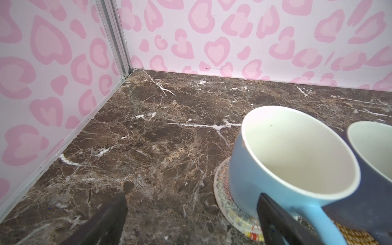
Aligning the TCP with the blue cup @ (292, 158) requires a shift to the right.
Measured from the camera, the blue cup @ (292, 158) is 15 centimetres away.
